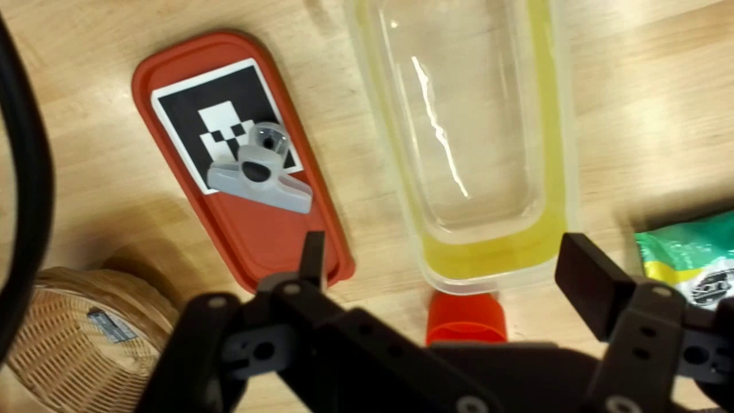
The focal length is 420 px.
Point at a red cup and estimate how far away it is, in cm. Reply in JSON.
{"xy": [465, 318], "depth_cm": 35.7}
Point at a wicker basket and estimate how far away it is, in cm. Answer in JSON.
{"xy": [86, 345], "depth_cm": 45.4}
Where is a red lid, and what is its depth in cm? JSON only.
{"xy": [266, 241], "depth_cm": 39.3}
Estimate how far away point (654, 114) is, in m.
0.309
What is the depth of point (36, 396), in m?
0.422
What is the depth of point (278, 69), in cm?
31.5
